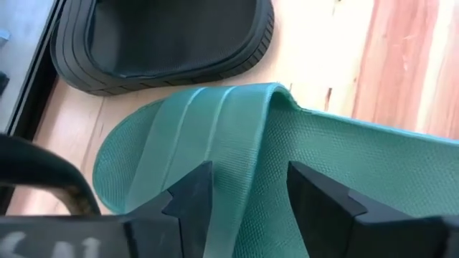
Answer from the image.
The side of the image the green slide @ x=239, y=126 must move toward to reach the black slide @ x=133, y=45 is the left.
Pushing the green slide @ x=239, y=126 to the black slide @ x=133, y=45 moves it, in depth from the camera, farther
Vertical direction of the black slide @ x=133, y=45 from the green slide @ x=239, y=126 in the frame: up
